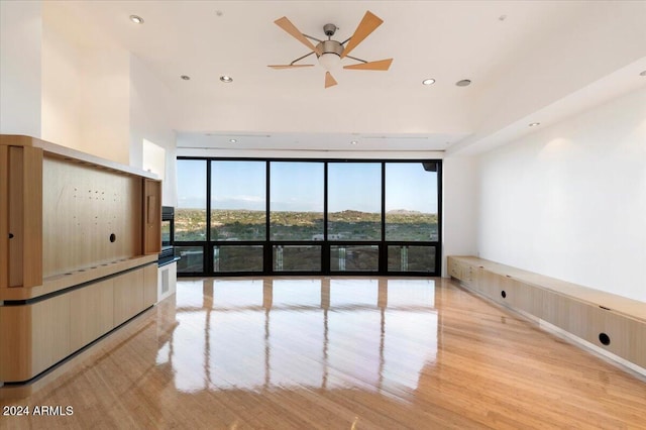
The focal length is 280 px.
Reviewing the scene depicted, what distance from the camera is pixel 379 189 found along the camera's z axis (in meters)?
7.02

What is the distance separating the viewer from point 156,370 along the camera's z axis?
268cm

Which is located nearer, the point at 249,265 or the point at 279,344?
the point at 279,344

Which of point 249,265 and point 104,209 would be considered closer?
point 104,209

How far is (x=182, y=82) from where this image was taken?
4.66 m

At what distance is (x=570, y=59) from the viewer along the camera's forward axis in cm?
319

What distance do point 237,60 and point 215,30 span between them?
65 centimetres

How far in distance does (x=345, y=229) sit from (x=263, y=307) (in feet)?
10.3

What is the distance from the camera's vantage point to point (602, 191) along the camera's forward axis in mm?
3527

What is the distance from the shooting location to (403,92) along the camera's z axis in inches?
197

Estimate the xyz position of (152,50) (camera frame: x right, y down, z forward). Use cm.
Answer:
(-227, -219, 378)

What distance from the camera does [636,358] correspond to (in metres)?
2.62

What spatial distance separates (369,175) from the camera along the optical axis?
23.1 feet

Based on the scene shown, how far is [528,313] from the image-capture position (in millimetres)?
4152

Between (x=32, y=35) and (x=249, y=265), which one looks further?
(x=249, y=265)

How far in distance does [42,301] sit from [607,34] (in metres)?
5.88

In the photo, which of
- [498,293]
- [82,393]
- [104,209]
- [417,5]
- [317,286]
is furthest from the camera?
[317,286]

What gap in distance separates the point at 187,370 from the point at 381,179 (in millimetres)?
5655

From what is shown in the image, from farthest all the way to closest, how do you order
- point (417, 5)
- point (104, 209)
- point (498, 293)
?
point (498, 293) > point (104, 209) > point (417, 5)

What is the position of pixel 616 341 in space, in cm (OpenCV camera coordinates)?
(291, 126, 280)

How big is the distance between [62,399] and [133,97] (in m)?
3.62

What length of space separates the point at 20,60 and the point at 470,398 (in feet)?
16.6

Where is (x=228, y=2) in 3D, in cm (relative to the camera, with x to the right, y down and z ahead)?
(-97, -218, 290)
